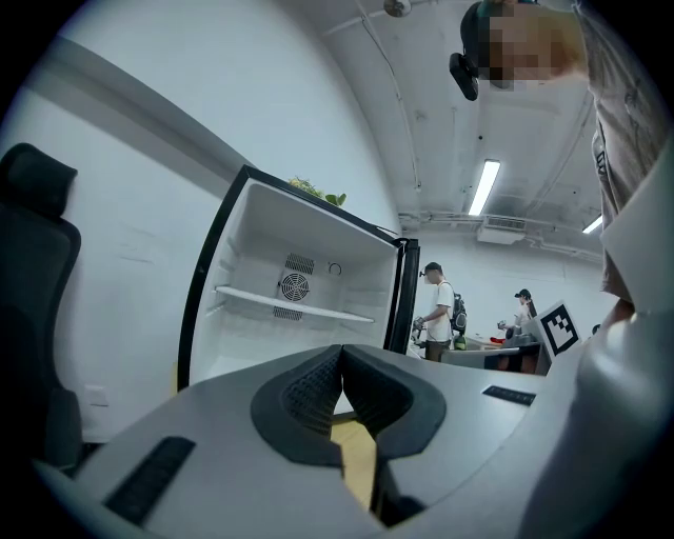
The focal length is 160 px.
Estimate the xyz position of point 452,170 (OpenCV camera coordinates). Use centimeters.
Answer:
(152.6, -129.5, 164.4)

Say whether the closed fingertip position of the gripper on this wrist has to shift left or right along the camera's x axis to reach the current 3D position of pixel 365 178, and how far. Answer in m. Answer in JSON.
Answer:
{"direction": "right", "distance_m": 0.296}

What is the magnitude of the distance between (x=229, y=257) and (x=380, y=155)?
2.26 m

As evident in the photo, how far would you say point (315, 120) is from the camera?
84.3 centimetres

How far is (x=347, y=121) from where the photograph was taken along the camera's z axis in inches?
44.51

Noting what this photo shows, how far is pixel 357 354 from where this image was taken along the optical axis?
0.09 metres

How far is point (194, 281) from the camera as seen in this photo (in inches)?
7.44

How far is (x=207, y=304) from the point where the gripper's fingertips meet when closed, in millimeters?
232

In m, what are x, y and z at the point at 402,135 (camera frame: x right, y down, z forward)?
(0.756, -1.529, 1.447)

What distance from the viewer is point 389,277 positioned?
0.39 metres

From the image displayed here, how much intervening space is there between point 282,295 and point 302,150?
862 millimetres

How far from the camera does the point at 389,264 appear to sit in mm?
402

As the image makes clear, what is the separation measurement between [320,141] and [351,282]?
1.01 m

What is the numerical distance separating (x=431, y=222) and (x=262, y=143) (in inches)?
121.86

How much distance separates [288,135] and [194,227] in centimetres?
66.8

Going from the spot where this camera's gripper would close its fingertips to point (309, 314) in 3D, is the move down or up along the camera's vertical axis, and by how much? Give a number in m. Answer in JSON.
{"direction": "down", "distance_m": 0.093}

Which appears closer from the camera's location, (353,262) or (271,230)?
(271,230)

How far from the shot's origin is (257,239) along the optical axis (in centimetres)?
42.8

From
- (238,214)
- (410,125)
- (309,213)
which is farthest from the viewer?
(410,125)

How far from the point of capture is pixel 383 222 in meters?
2.17

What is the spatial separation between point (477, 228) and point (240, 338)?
3.71 meters

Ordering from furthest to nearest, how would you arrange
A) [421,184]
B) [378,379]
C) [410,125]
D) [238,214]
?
[421,184] → [410,125] → [238,214] → [378,379]

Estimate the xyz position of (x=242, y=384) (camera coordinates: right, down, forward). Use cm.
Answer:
(-4.3, 5.4, 5.7)

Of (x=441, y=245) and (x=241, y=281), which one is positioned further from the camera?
(x=441, y=245)

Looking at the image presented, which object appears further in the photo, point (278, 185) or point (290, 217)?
point (290, 217)

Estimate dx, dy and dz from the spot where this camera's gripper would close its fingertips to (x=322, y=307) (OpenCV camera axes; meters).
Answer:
(-0.055, 0.079, 0.392)

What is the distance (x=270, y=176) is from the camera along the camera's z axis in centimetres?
26.1
